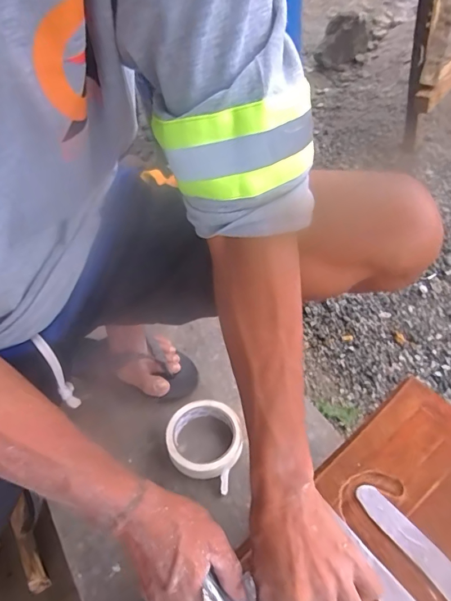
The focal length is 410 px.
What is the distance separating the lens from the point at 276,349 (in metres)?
0.314

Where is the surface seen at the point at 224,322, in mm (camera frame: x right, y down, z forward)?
(-1, 17, 332)

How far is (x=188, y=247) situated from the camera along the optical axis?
45.0 cm

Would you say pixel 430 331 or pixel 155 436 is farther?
pixel 430 331

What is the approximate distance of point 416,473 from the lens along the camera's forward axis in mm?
413

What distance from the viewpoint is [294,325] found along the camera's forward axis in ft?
1.046

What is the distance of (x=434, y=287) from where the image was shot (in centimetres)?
107.6

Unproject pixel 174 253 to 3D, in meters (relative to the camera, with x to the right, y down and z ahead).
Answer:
(-0.057, -0.052, 0.455)

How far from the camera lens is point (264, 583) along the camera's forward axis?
342 millimetres

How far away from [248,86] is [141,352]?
1.502 feet

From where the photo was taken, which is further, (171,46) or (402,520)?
(402,520)

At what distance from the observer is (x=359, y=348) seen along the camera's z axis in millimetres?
1017

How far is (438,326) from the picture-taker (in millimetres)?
1024

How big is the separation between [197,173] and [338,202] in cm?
17.4

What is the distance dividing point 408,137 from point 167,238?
133.9 cm

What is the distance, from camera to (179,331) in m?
0.696

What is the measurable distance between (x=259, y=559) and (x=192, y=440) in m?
0.226

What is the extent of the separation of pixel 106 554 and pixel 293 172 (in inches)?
17.91

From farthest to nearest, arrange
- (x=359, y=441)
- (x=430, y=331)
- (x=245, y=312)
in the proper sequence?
(x=430, y=331), (x=359, y=441), (x=245, y=312)

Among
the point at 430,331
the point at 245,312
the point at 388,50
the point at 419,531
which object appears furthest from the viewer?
the point at 388,50

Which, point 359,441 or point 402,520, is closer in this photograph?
point 402,520

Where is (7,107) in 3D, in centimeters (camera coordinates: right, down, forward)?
(-11.5, -10.2, 21.8)

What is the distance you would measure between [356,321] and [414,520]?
0.695 metres
